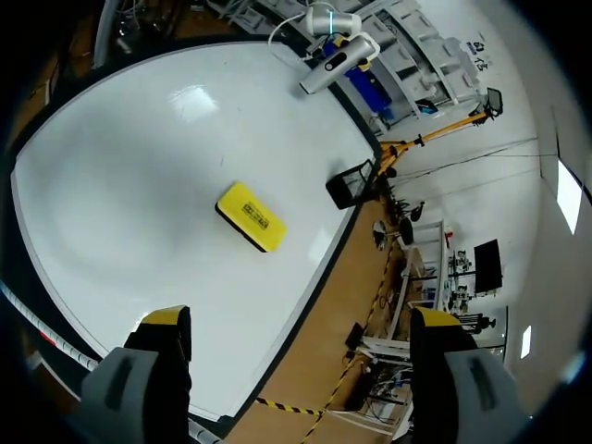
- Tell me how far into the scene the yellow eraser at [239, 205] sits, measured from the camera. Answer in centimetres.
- about 26.3 centimetres
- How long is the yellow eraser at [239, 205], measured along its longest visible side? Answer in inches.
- about 4.2 inches
